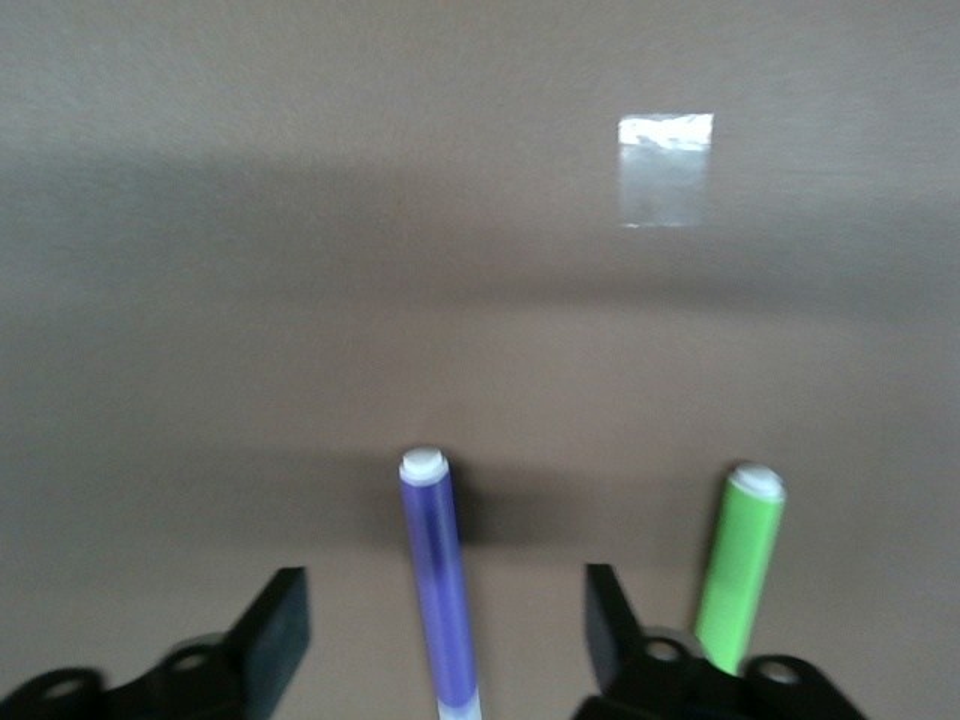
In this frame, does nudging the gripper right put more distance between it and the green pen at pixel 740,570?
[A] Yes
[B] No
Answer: B
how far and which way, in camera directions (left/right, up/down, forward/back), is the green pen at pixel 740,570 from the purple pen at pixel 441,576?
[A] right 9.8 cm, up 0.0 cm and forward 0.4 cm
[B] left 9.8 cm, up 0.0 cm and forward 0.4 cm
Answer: A
